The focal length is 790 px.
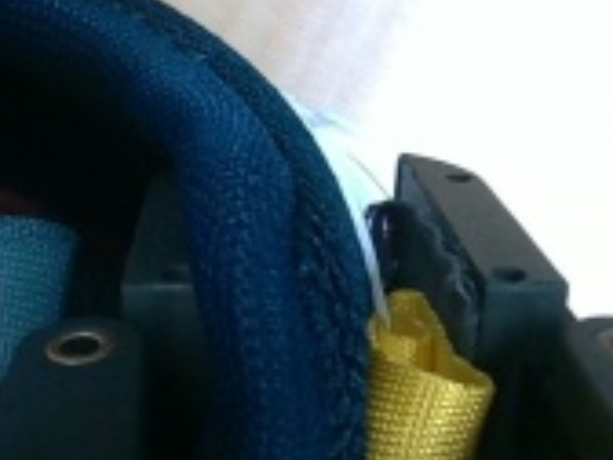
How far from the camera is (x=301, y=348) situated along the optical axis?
0.079 m

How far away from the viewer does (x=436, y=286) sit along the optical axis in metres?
0.095

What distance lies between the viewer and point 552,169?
188 millimetres

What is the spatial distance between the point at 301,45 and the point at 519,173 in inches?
2.31

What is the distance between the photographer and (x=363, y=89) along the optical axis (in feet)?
0.599

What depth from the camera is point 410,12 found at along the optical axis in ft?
0.599

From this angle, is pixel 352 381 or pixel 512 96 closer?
pixel 352 381

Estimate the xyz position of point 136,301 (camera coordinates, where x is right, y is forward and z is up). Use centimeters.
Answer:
(-1.8, 8.3, -0.8)

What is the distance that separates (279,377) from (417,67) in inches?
4.78

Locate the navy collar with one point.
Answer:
(253, 173)

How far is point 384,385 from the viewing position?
0.276ft

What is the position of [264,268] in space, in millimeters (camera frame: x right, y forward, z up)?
(-4, 81, -4)

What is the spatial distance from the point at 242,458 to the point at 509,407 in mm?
30

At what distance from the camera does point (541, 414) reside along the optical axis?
8.7 cm

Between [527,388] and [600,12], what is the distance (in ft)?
0.422

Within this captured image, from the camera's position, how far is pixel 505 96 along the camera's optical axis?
0.611 ft
